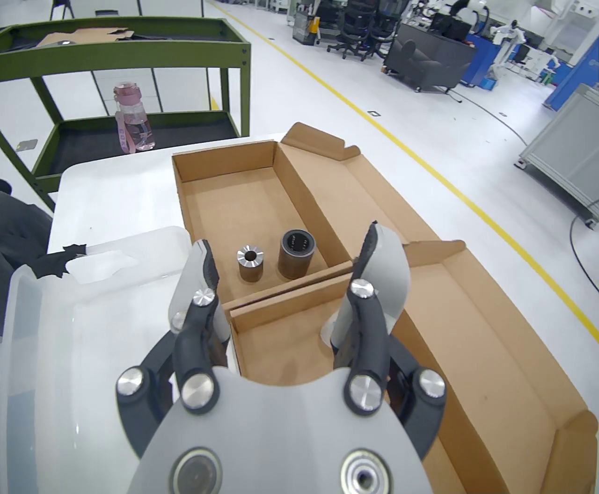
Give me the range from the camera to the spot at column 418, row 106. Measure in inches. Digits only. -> 103.1
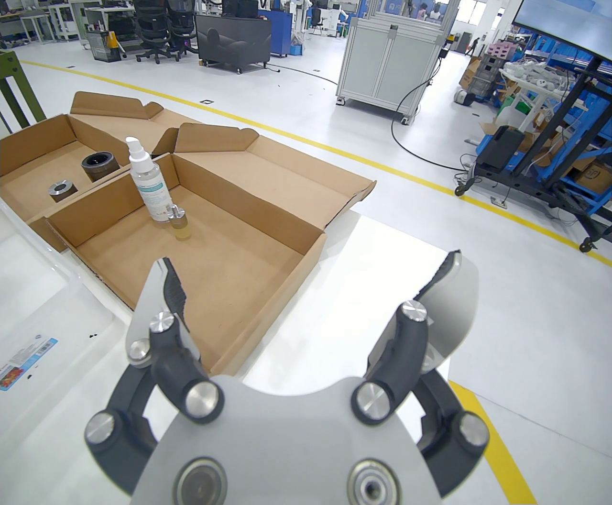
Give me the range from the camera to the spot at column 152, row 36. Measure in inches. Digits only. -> 122.6
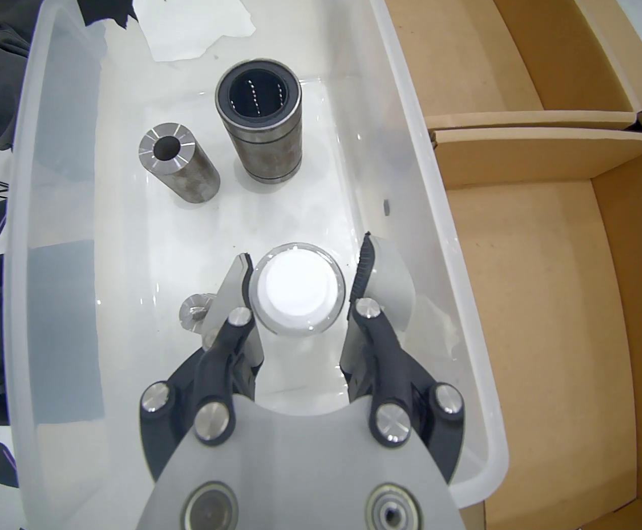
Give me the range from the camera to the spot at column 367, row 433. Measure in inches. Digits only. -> 2.3
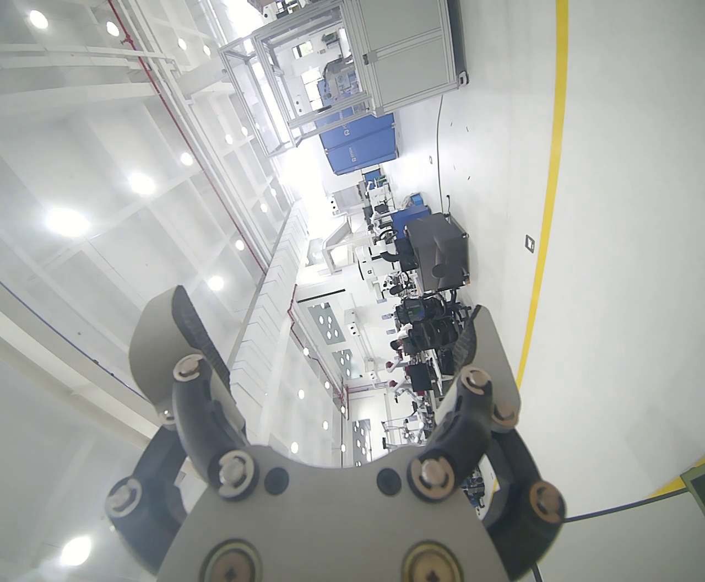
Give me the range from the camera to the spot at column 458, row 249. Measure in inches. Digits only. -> 118.7
